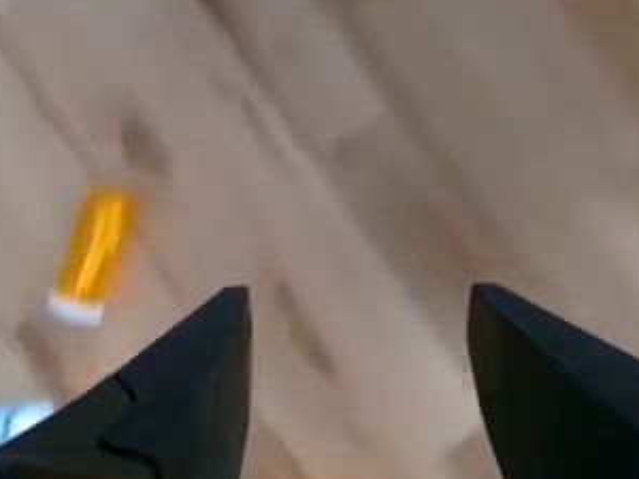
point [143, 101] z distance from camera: 336 millimetres
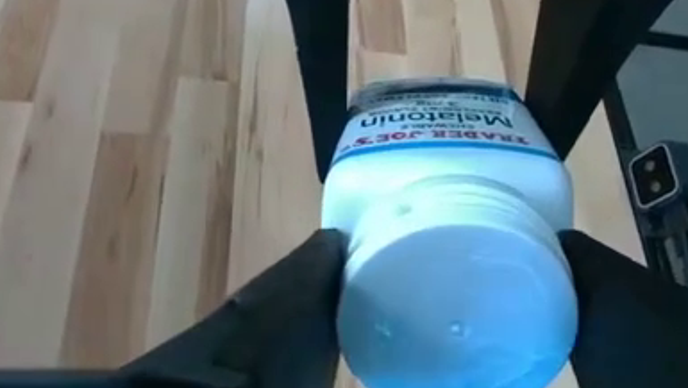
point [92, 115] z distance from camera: 408 millimetres
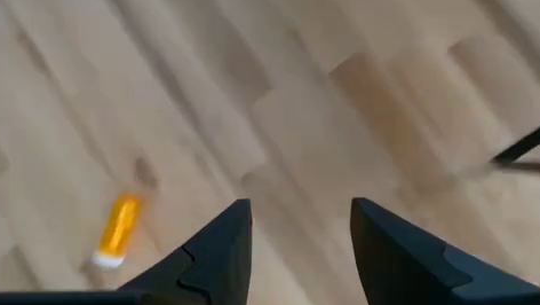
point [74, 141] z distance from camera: 366 millimetres
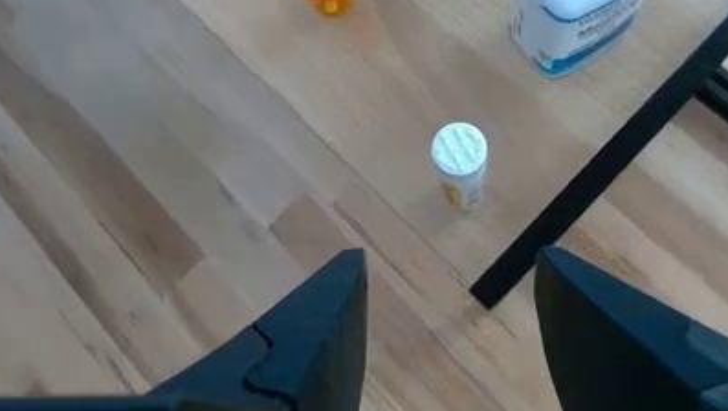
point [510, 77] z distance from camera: 272 millimetres
